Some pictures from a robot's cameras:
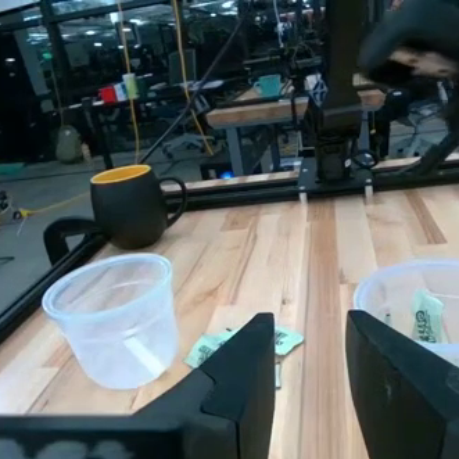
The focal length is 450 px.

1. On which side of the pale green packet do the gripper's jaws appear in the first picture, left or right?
left
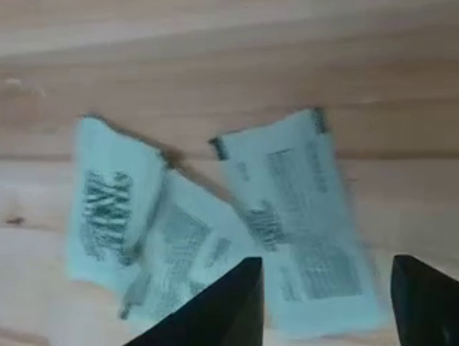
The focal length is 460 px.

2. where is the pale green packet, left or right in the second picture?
left
